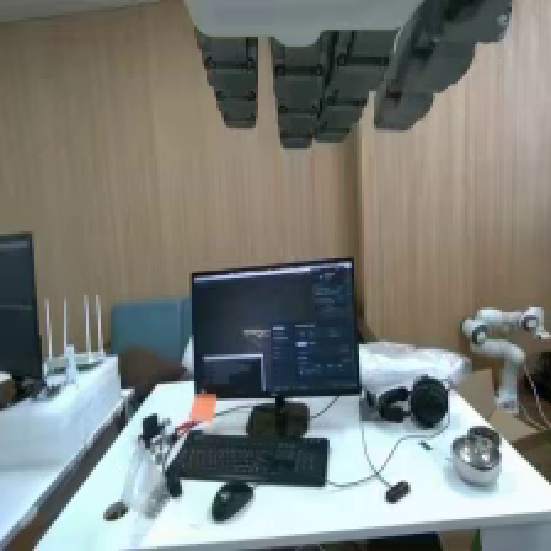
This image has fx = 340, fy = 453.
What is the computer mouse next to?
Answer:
The mouse is next to the black keyboard.
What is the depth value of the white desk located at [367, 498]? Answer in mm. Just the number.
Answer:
803
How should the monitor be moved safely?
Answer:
Unplug its cables, then lift with two hands.
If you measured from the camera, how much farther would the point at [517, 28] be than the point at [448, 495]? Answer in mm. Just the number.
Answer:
1762
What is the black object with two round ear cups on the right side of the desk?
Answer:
It is a pair of headphones.
